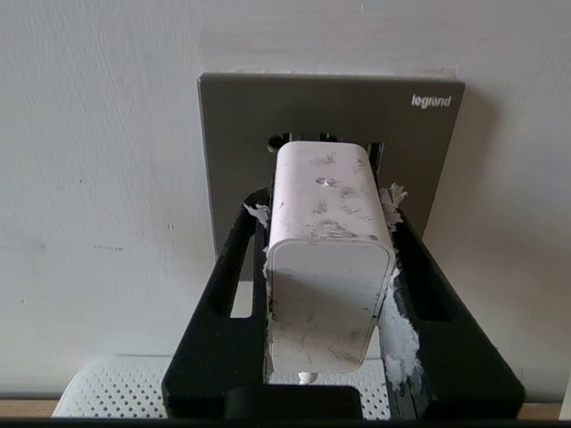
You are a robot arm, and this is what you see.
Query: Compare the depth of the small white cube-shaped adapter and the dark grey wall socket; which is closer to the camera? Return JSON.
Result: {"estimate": "small white cube-shaped adapter"}
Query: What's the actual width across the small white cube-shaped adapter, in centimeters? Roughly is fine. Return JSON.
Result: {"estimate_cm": 3}
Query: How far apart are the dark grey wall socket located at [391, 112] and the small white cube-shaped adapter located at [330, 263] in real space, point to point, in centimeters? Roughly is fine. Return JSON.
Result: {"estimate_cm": 7}
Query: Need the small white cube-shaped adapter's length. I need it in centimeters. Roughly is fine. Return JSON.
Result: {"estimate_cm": 7}
